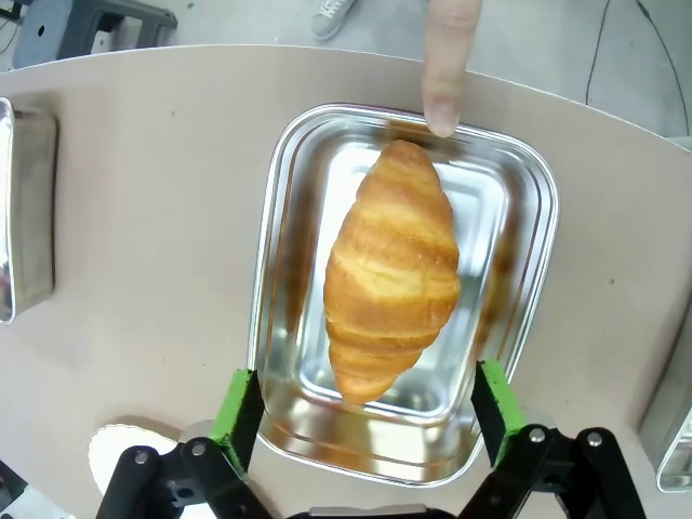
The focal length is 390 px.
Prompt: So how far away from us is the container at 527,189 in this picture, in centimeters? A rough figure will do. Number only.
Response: 17

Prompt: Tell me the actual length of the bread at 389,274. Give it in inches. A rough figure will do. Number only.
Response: 5

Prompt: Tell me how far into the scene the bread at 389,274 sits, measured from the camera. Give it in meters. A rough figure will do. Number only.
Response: 0.18

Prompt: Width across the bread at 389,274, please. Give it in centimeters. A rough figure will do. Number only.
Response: 6

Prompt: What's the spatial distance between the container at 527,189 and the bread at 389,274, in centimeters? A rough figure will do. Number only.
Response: 8

